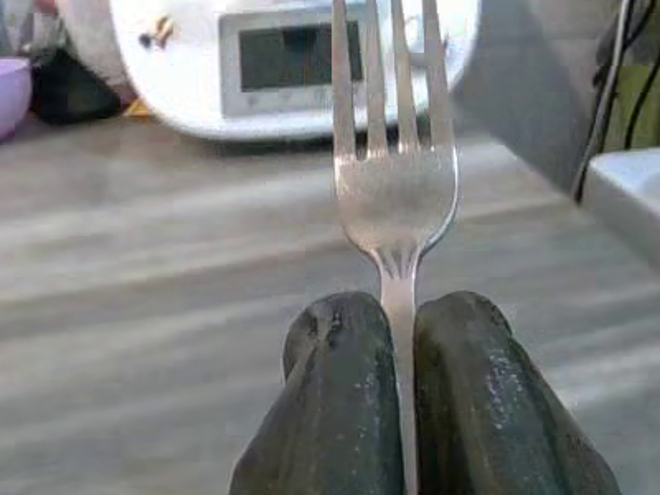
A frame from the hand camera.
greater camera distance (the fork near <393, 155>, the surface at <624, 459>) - the surface at <624, 459>
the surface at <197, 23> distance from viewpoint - 51.8cm
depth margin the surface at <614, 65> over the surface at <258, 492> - 63.4cm
